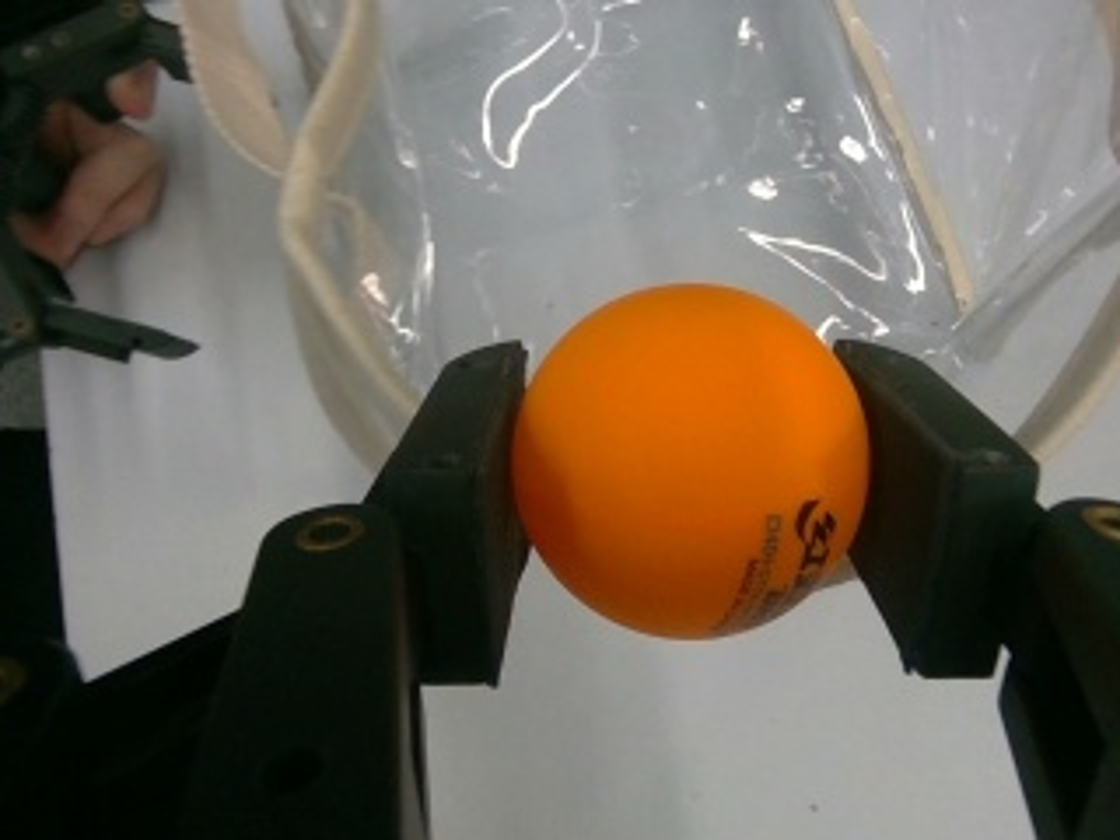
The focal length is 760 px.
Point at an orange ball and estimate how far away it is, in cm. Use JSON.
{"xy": [691, 435], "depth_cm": 8.3}
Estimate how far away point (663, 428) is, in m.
0.08
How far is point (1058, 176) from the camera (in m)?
0.32
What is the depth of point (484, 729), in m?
0.30
